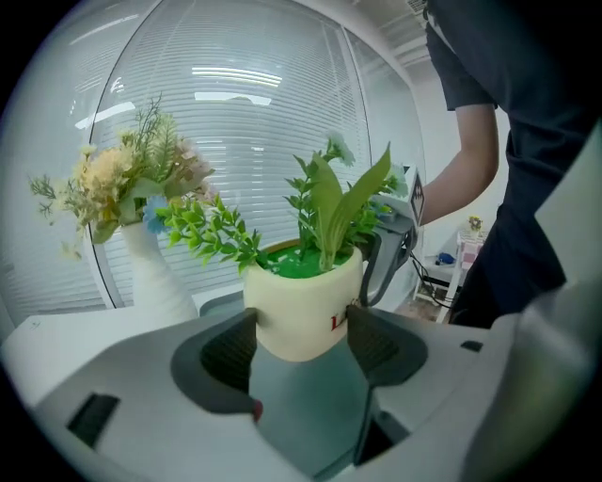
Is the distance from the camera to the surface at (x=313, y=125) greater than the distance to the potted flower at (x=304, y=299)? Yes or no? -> yes
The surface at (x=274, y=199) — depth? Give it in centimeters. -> 40.7 cm
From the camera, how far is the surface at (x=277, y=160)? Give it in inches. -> 15.3 in
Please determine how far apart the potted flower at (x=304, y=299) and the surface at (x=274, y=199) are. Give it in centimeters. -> 38.8 cm
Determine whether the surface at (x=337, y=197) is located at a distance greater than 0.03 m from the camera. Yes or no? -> yes
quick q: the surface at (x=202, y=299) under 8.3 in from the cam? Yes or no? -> no
